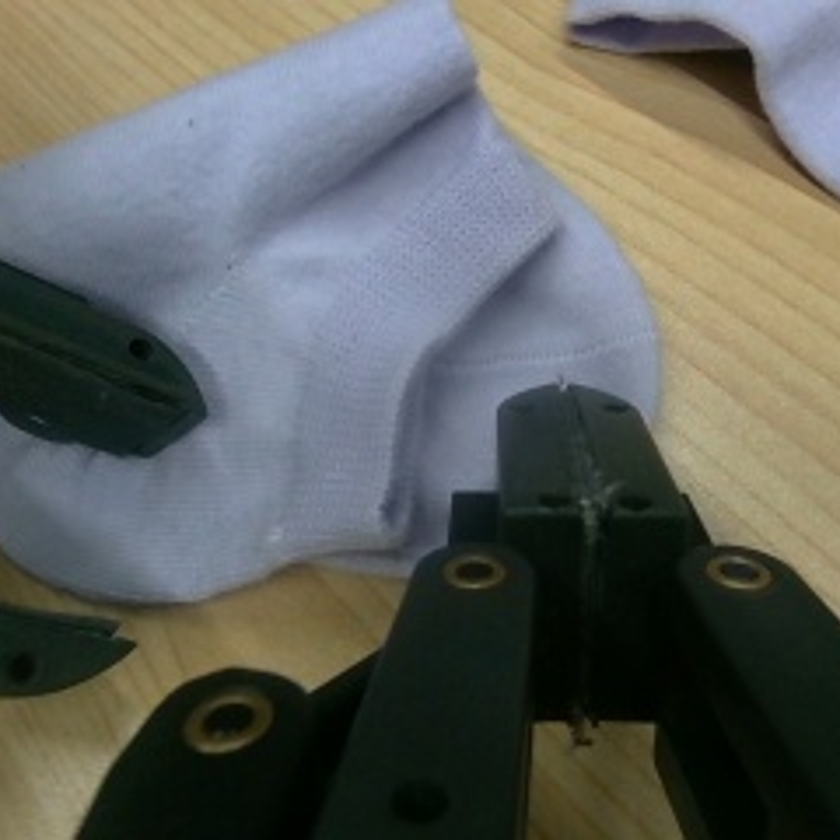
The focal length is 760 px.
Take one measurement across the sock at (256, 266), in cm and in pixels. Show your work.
Real size: about 7.3 cm
Opposite edges: (184, 92), (381, 567)
Apparent size = sqrt((381 - 184)^2 + (567 - 92)^2) = 514 px
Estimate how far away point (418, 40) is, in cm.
10.5
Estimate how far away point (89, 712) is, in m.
0.10
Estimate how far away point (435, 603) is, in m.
0.07
